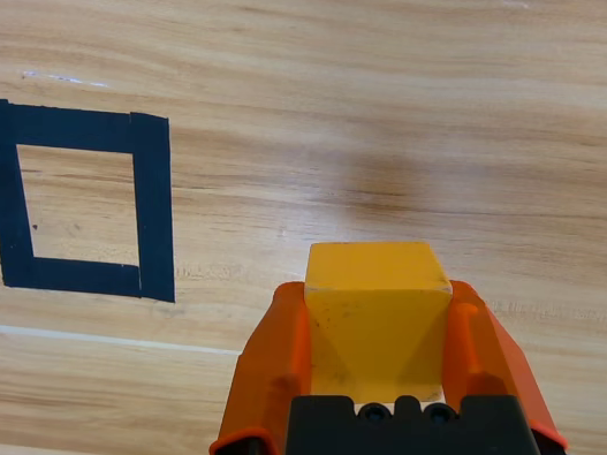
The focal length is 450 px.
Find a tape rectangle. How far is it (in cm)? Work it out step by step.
Position in the image: (82, 203)
Edges: (81, 111), (81, 290)
Size in the image = 290 - 111 = 179 px
True size ≈ 10.0 cm
Depth = focal length * true size / size in the image = 450 * 10.0 / 179 = 25.1 cm
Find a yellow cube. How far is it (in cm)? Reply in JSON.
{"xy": [379, 315], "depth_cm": 12.9}
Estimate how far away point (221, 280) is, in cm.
25.6
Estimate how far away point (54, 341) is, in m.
0.27
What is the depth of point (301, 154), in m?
0.23
